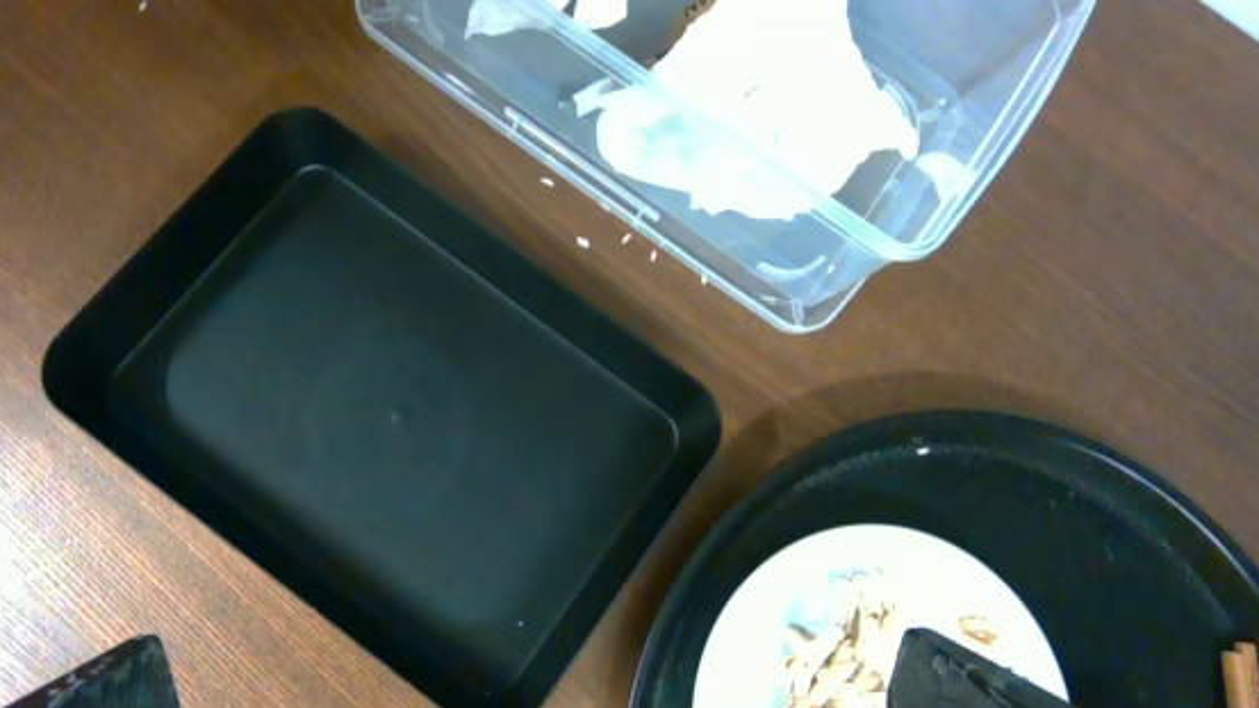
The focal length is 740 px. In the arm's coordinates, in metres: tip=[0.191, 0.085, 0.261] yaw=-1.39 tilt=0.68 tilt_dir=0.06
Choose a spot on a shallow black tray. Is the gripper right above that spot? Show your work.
Shallow black tray: pixel (433, 442)
Spot straight below the gripper: (484, 603)
Error right in the image ~ -0.027 m
Error up in the image ~ 0.078 m
Image right, in the arm's axes = (cos(yaw), sin(yaw)) = (cos(-1.39), sin(-1.39)) = (0.180, -0.984)
Image up, in the arm's axes = (-sin(yaw), cos(yaw)) = (0.984, 0.180)
Move = error right * image right + error up * image up = -0.027 * (0.180, -0.984) + 0.078 * (0.984, 0.180) = (0.072, 0.041) m
Target = tip + move = (0.191, 0.085) + (0.072, 0.041) = (0.263, 0.126) m
Length of the move = sqrt(0.072**2 + 0.041**2) = 0.083 m
Lined up (within 0.02 m)? 0.083 >= 0.02, so no
